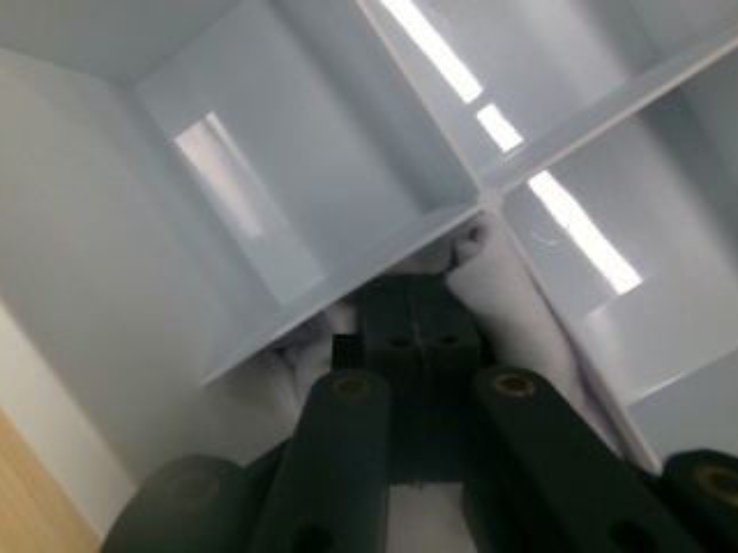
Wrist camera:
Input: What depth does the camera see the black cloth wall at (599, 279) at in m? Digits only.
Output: Not in frame.
Input: Checking: how far is point (77, 326) from point (174, 33) in m? Digits only.
Output: 0.082
Input: Please tell me the depth of the soft white cloth at (515, 312) as seen from the camera. In m, please. Digits only.
Output: 0.089
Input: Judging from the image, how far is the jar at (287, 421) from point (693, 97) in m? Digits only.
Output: Jar not visible.
